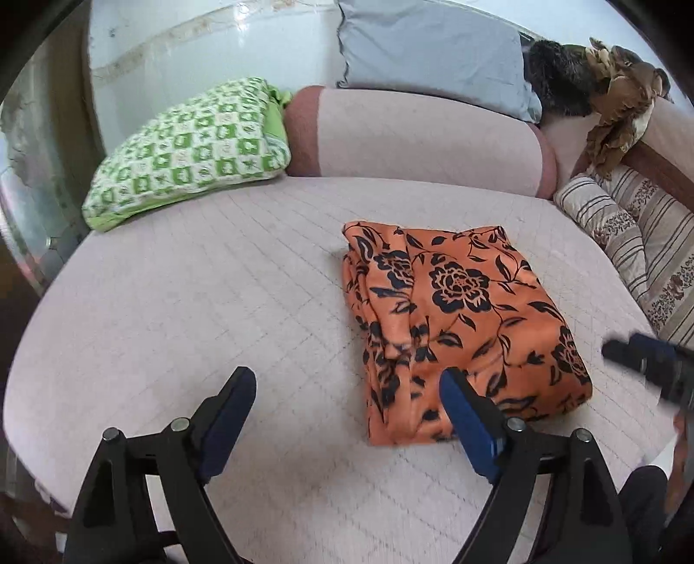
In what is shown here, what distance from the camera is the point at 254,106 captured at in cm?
46.5

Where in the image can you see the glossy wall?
(182,48)

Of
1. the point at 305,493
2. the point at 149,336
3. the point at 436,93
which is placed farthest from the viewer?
the point at 436,93

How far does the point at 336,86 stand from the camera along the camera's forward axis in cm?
61.6

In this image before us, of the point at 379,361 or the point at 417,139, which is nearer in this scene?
the point at 379,361

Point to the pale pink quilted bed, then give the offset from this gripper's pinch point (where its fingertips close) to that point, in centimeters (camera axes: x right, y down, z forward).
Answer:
(195,304), offset (-19.1, -2.4, 18.0)

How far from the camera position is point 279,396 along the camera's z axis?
239mm

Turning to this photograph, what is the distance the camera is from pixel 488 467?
0.063m

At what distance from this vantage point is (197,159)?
0.430m

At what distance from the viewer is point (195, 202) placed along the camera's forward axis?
0.502 meters

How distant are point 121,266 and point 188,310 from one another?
22.5 centimetres

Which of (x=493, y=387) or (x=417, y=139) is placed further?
(x=417, y=139)

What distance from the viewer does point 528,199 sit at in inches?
23.59

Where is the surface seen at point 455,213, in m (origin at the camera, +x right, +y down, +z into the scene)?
(0.234, -0.171, 0.502)

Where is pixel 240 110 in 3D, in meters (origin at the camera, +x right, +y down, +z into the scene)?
(-0.220, -0.398, 0.441)

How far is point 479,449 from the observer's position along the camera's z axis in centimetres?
7.2

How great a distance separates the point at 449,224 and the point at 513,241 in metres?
0.140

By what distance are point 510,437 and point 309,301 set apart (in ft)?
0.902

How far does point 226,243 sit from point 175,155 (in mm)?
252
